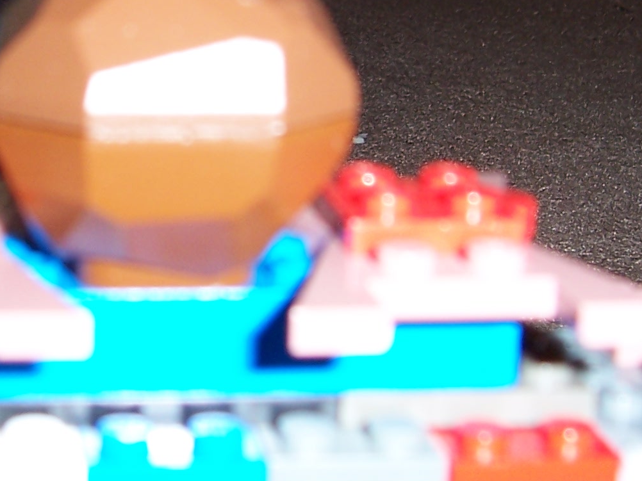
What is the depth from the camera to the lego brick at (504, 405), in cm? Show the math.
Edges: (337, 409), (589, 387)
True span parallel to the image plane ≈ 2.4 cm
Apparent span = √((589 − 337)² + (409 − 387)²) = 253 px
Focal length ≈ 1700 px
Depth = focal length × true span / apparent span = 1700 × 2.4 / 253 = 16.1 cm
